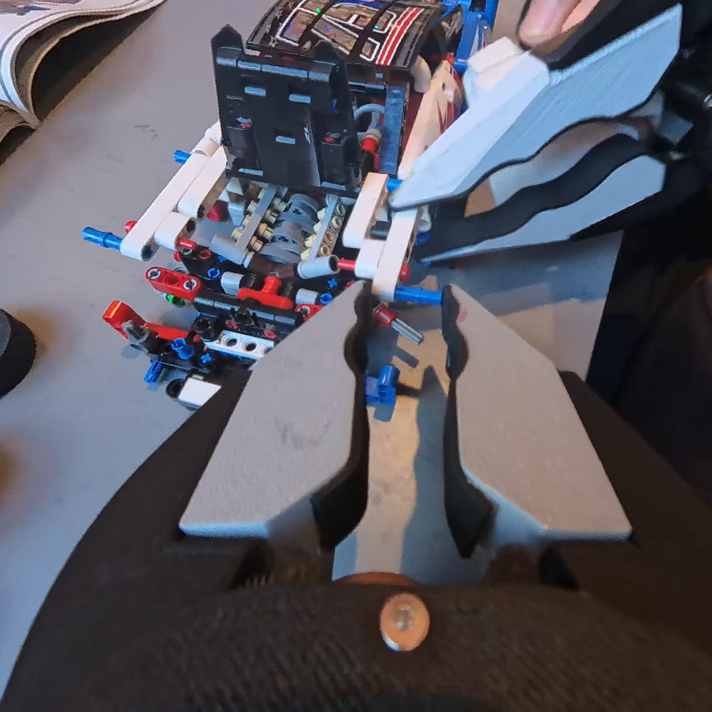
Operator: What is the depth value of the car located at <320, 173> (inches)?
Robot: Roughly 6.4 in from the viewpoint.
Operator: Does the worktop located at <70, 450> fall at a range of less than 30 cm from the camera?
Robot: Yes
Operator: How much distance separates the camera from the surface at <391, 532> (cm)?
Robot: Roughly 15.8 cm from the viewpoint.
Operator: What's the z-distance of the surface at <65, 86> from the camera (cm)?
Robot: The camera is 28.4 cm from the surface at <65, 86>.
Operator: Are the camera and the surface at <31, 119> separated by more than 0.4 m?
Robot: No
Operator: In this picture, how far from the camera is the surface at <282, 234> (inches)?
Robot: 6.9 in from the camera.
